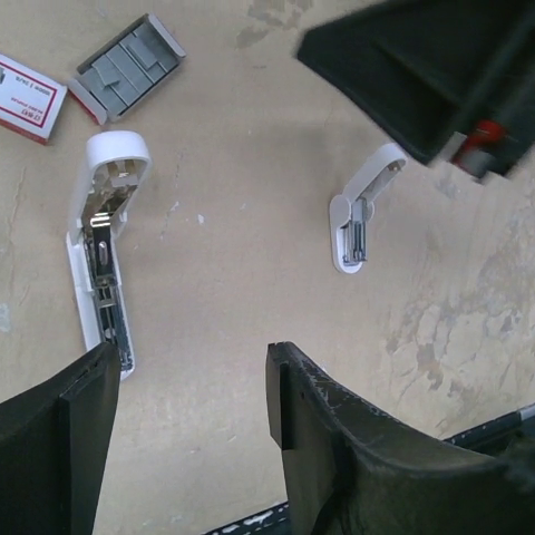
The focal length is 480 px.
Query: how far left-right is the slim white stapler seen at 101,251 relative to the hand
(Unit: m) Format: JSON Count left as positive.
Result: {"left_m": 0.06}
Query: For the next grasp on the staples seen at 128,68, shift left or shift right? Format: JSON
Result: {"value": "left"}
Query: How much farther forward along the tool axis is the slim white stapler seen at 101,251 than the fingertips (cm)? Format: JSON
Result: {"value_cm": 12}
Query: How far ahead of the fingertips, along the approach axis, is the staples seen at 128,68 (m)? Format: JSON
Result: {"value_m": 0.24}
